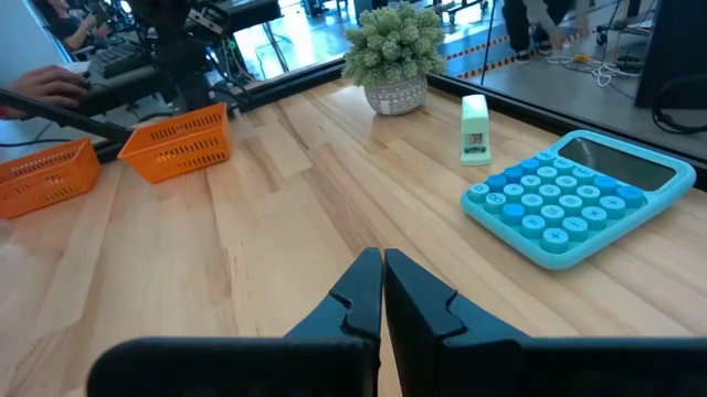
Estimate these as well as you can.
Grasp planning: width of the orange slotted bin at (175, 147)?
~14.5 cm
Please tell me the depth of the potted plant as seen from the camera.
~46.2 cm
